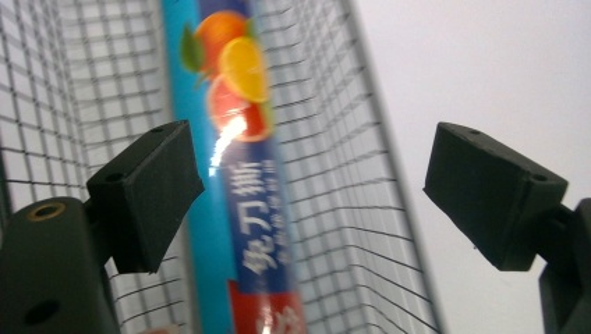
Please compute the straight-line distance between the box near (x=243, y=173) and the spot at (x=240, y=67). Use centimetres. I get 5.1 centimetres.
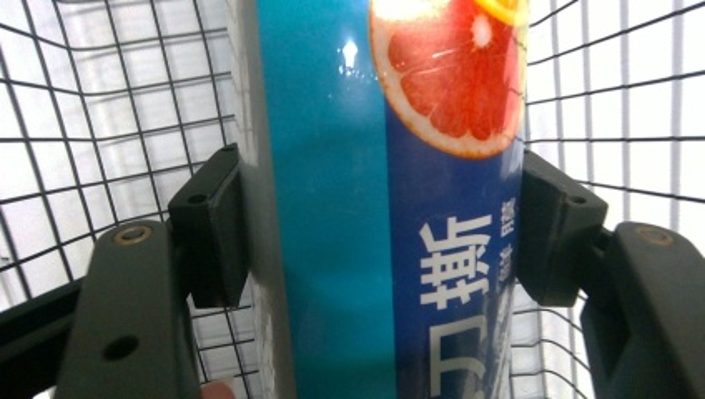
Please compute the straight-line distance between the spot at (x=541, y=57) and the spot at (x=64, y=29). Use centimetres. I get 15.8 centimetres.
